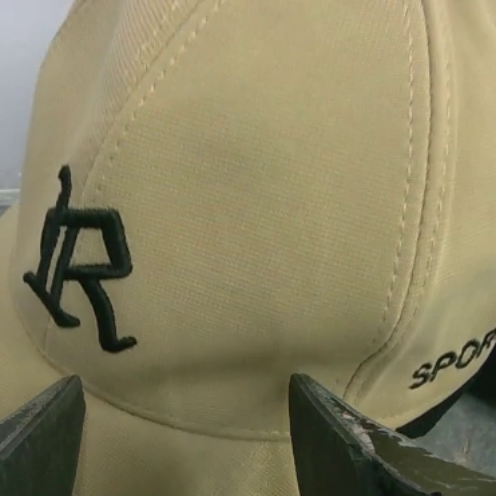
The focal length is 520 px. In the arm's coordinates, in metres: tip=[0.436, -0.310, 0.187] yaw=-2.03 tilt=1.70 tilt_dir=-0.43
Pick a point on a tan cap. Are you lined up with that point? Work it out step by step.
Tan cap: pixel (320, 187)
Where the gripper would land if lowered vertically: (184, 387)
Gap right in the picture ≈ 0.013 m
Gap up in the picture ≈ 0.006 m
Picture right, in the arm's axes = (cos(yaw), sin(yaw)) = (cos(-2.03), sin(-2.03)) = (-0.443, -0.896)
Picture up, in the arm's axes = (-sin(yaw), cos(yaw)) = (0.896, -0.443)
Move = gap right * picture right + gap up * picture up = 0.013 * (-0.443, -0.896) + 0.006 * (0.896, -0.443) = (0.000, -0.014) m
Goal = tip + move = (0.436, -0.310) + (0.000, -0.014) = (0.436, -0.324) m
Distance to move = sqrt(0.000^2 + (-0.014)^2) = 0.014 m
Lined up (within 0.02 m)? 0.014 < 0.02, so yes
